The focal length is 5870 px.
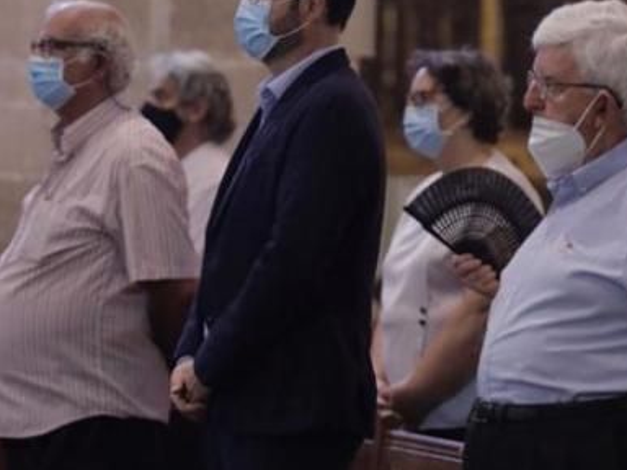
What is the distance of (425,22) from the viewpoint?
104 feet

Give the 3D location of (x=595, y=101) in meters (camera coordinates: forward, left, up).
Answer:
(8.27, -0.40, 0.19)

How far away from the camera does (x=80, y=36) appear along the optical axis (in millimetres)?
11066

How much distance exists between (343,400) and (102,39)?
5.61 feet

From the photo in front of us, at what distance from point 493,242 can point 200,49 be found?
16.9 ft

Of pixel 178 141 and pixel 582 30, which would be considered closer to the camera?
pixel 582 30

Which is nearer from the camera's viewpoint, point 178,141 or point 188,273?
point 188,273

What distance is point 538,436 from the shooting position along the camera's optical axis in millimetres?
8000

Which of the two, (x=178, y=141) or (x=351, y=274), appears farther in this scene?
(x=178, y=141)

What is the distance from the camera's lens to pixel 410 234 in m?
11.7

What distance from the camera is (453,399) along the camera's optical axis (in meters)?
11.6

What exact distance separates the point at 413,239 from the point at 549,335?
3625 millimetres

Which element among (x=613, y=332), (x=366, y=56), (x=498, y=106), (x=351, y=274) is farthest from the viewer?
(x=366, y=56)

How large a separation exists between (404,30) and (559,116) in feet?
76.2

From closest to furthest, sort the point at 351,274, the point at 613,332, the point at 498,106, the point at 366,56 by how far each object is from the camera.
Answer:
the point at 613,332
the point at 351,274
the point at 498,106
the point at 366,56

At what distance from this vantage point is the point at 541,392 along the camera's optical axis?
8.04 m

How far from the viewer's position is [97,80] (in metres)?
11.1

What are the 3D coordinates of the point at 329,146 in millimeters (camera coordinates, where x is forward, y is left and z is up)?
(9530, -25, 145)

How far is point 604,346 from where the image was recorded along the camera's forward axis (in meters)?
8.00

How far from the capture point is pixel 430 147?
39.3 feet

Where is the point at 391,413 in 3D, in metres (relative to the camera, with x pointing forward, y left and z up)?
(11.63, -0.15, -0.35)

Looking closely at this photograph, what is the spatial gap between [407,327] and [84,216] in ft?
3.63

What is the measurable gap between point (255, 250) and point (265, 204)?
77mm
